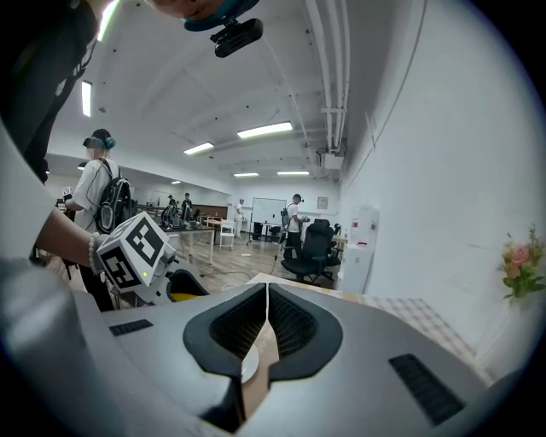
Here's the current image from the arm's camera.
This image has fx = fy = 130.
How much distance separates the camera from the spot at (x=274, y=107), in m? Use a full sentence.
The spot at (x=274, y=107) sits 2.35 metres from the camera.
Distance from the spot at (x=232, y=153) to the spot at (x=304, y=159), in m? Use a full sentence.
Between the spot at (x=304, y=159) and the spot at (x=232, y=153), the distance is 2.61 metres.
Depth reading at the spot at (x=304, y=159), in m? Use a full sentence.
The spot at (x=304, y=159) is at a depth of 4.18 metres.
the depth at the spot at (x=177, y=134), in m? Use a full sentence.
The z-distance from the camera to the spot at (x=177, y=134) is 3.24 metres.
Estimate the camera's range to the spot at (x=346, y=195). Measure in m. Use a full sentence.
The depth at the spot at (x=346, y=195) is 3.26 metres.
